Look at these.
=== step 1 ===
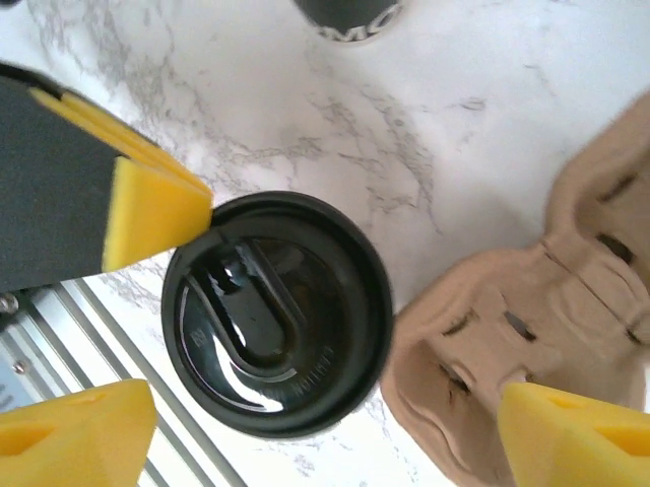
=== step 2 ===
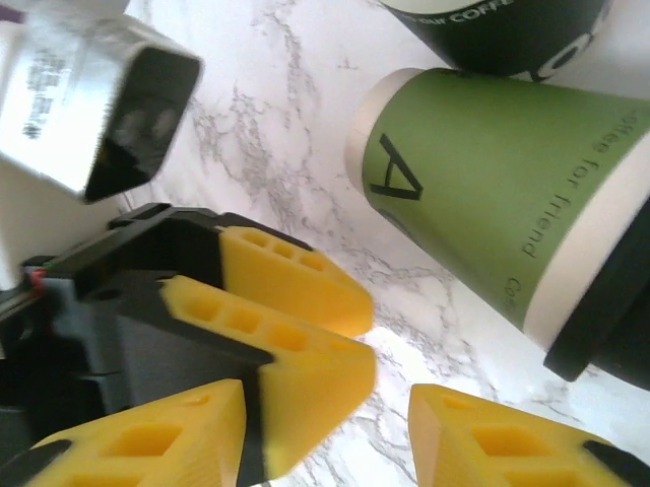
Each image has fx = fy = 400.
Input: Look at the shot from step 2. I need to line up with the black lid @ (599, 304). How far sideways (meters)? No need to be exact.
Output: It's 0.06m to the right.
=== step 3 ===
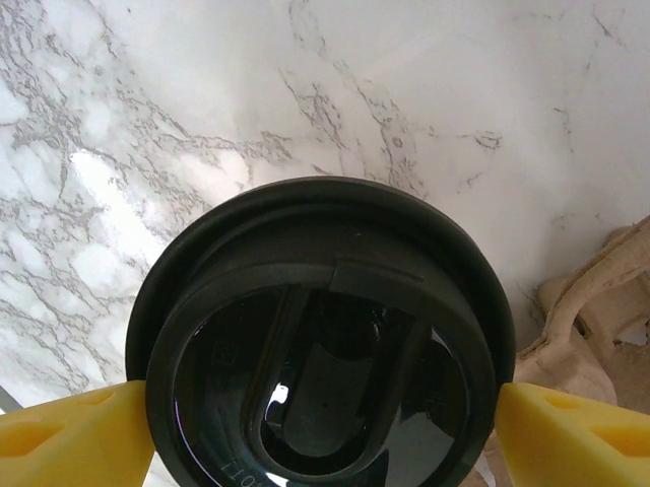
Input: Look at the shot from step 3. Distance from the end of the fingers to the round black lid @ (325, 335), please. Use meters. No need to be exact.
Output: About 0.02m from the round black lid @ (325, 335).
